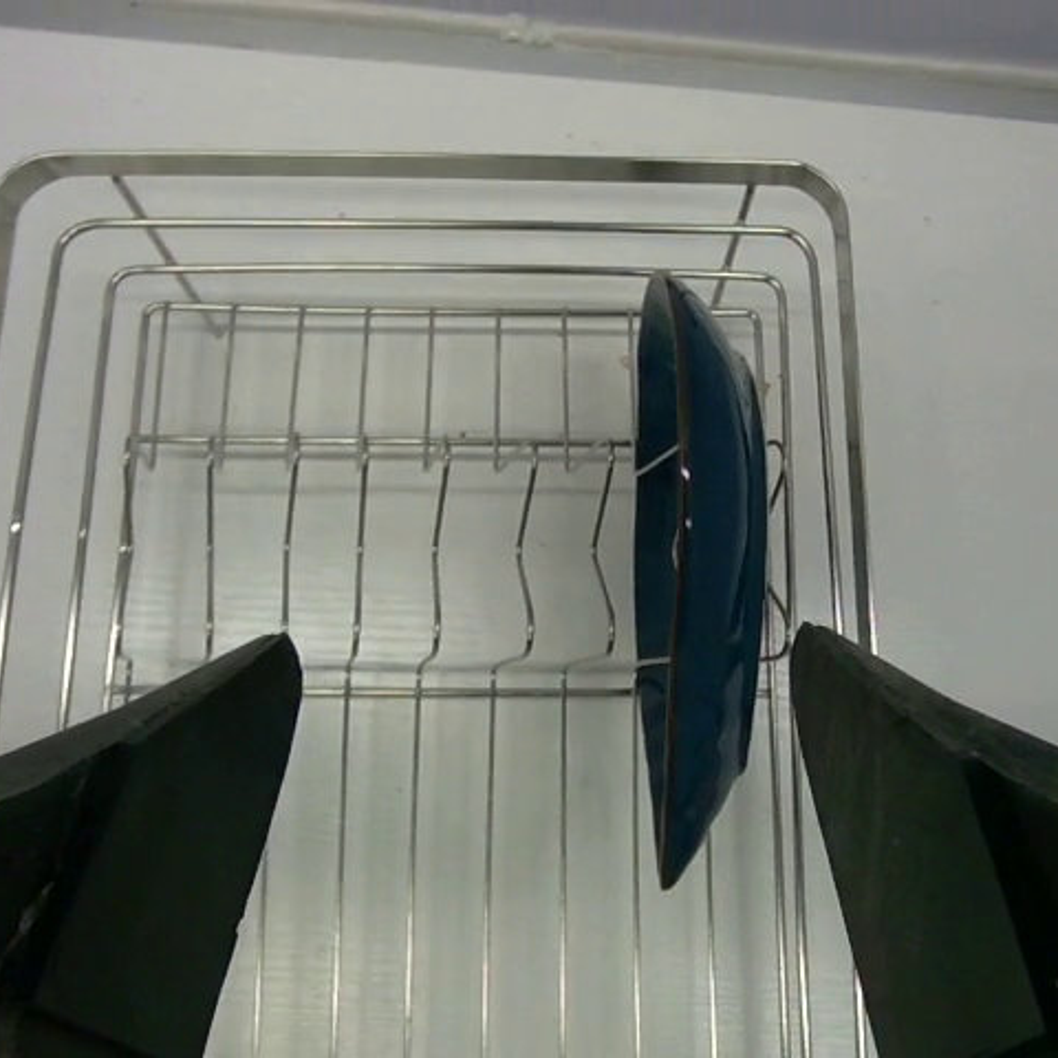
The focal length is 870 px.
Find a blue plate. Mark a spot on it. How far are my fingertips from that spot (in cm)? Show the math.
Where the fingertips would meet: pixel (544, 648), depth ≈ 14.9 cm
Blue plate: pixel (699, 450), depth ≈ 25.5 cm
Forward = object depth - fingertip depth = 25.5 - 14.9 = 10.6 cm
Right of the fingertips ≈ 4.2 cm
Down from the fingertips ≈ -4.4 cm
Distance = √(forward² + right² + down²) = √(10.6² + 4.2² + (-4.4)²) = 12.2 cm
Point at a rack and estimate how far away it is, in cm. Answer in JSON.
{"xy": [353, 439], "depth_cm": 39.6}
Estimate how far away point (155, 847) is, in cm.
9.8
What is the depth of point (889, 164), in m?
0.442
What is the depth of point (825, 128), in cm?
44.5
